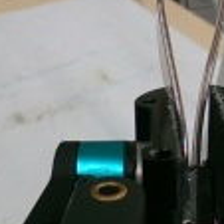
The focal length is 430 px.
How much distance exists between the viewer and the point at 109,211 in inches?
2.71

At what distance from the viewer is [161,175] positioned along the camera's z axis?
86 millimetres

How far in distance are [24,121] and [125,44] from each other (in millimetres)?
164

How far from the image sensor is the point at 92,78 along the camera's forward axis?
439mm

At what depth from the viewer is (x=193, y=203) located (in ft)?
0.343

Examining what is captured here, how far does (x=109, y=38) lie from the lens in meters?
0.501

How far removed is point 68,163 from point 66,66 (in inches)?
14.48

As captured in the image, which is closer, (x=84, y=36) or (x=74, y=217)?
(x=74, y=217)

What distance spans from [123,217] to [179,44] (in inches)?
17.50

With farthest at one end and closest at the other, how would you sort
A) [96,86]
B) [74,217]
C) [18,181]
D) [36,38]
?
[36,38]
[96,86]
[18,181]
[74,217]

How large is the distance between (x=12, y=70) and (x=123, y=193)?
38.9 cm

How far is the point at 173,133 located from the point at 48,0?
0.525m

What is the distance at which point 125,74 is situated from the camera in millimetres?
445

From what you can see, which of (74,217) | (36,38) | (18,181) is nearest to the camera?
(74,217)

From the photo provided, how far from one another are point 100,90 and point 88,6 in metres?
0.176

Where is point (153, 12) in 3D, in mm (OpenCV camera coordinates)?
(56, -129, 573)

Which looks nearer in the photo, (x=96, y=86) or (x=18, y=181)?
(x=18, y=181)

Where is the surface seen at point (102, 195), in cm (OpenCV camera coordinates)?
(-0.2, 1.5, 7.5)

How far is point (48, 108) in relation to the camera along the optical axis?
1.313 ft

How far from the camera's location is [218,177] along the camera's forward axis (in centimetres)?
9.9

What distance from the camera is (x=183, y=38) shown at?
506 millimetres

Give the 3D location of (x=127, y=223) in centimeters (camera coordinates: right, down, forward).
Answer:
(0.3, 1.7, 6.6)
